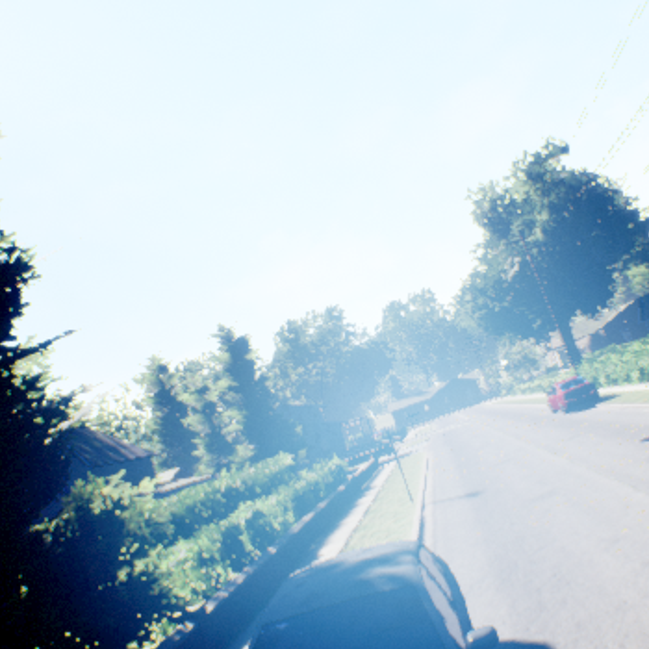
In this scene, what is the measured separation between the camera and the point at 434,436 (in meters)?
53.0

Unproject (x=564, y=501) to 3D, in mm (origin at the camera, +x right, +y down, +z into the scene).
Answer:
(4971, 3658, 11703)

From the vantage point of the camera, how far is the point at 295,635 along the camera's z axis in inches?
174

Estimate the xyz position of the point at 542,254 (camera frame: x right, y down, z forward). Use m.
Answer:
(21.55, -6.71, 56.56)

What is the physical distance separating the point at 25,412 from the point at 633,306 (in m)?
80.2

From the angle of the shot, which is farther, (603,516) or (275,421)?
(275,421)

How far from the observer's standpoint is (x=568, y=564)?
26.5 ft

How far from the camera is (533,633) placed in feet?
21.0

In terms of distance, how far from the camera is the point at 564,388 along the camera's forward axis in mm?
29439

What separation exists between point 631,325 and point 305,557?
71.8 metres

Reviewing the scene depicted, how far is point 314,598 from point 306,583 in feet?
1.44

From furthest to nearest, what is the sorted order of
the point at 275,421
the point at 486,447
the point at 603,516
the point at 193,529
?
1. the point at 275,421
2. the point at 486,447
3. the point at 193,529
4. the point at 603,516

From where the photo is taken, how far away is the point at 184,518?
24.2m

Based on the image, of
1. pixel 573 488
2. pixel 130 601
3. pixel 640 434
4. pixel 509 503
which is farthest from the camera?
pixel 640 434

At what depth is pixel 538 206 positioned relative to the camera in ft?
179

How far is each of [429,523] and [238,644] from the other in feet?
20.5

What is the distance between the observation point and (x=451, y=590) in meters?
5.47

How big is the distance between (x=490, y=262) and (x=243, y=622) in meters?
58.9

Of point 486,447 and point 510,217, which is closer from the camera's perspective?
point 486,447

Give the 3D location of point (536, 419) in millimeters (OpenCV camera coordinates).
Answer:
(12086, 5440, 32373)

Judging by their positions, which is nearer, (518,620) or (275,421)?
(518,620)

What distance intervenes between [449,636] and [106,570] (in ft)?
19.7

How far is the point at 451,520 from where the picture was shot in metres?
14.2
